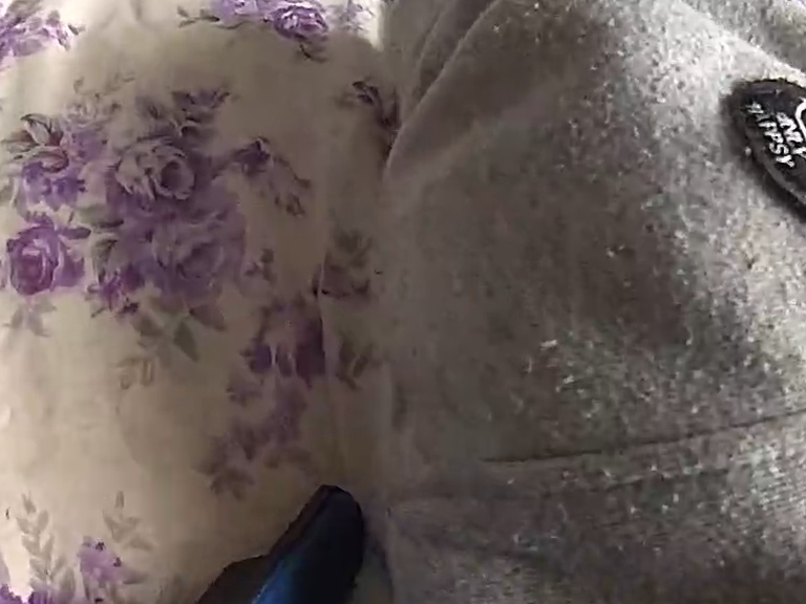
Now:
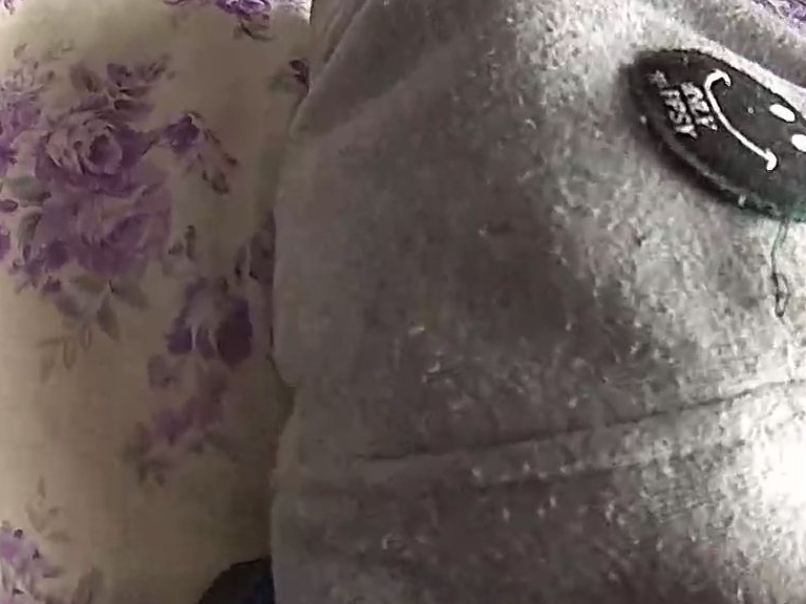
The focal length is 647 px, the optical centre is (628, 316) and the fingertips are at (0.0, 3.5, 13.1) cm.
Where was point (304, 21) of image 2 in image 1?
[364, 42]
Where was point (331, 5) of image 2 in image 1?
[417, 30]
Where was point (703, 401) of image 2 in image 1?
[805, 408]
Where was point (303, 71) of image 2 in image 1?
[369, 92]
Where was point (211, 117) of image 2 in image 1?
[279, 141]
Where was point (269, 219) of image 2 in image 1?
[346, 239]
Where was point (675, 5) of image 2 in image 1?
[750, 24]
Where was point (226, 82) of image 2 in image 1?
[290, 105]
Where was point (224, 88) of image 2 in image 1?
[288, 111]
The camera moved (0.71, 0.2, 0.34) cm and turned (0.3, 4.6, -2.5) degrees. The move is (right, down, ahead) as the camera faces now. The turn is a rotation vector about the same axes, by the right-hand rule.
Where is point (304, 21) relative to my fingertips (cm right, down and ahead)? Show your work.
Match in image 1: (364, 42)
Lens distortion: too large to triangulate
Estimated depth: about 16.5 cm
Right of the camera: about -9.9 cm
Down from the camera: about -9.0 cm
Offset = (right, down, depth) - fingertips = (-9.9, -9.0, 16.5) - (0.0, 3.5, 13.1) = (-9.9, -12.5, 3.4) cm
If I closed now, would that point be between the fingertips? no
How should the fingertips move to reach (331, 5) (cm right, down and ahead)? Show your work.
Match in image 1: (417, 30)
Lens distortion: too large to triangulate
Estimated depth: about 11.3 cm
Right of the camera: about -6.2 cm
Down from the camera: about -6.5 cm
Offset = (right, down, depth) - fingertips = (-6.2, -6.5, 11.3) - (0.0, 3.5, 13.1) = (-6.2, -10.0, -1.8) cm
If I closed now, would that point be between the fingertips? no
